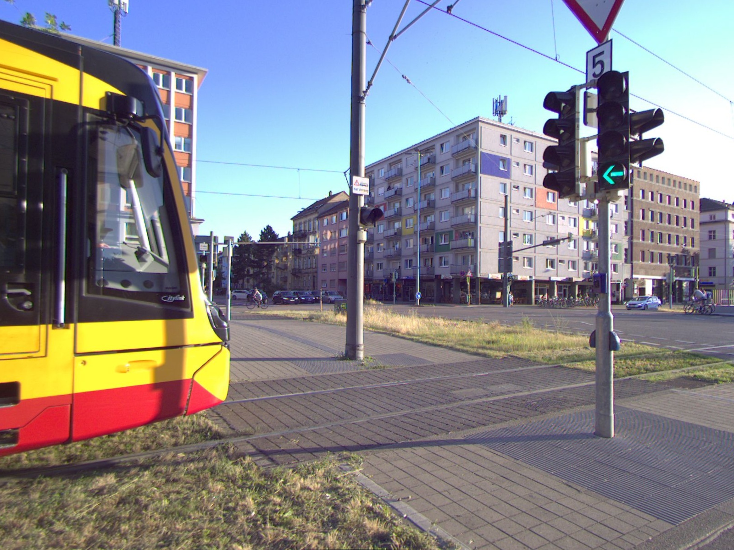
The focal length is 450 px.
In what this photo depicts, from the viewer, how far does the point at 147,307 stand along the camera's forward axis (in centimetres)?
372

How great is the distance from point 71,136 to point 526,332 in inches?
468

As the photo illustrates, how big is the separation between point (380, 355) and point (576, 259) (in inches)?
2372

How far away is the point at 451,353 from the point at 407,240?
5484cm

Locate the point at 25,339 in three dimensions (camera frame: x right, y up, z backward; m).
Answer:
(-2.38, -0.44, -3.10)

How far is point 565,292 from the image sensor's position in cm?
6490

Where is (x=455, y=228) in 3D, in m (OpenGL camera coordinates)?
(10.88, 5.44, -55.51)

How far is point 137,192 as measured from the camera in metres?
5.16

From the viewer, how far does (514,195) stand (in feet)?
183

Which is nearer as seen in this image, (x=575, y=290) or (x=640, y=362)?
(x=640, y=362)

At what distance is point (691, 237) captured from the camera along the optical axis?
79.3 metres

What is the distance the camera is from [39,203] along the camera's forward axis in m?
3.22

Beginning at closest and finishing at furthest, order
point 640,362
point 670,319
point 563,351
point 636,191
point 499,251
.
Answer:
point 640,362 < point 563,351 < point 670,319 < point 499,251 < point 636,191

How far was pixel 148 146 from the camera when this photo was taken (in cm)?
348

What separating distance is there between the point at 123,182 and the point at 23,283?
8.28ft

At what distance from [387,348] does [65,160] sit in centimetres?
757

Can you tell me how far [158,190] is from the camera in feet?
12.6

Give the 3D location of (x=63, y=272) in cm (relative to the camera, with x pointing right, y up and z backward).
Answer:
(-225, 2, -331)

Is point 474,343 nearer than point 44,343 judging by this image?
No

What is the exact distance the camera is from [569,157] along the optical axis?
4661 mm

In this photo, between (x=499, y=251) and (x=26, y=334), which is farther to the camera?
(x=499, y=251)

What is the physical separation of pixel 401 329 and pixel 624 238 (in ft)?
220

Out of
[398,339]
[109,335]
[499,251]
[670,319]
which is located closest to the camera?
[109,335]
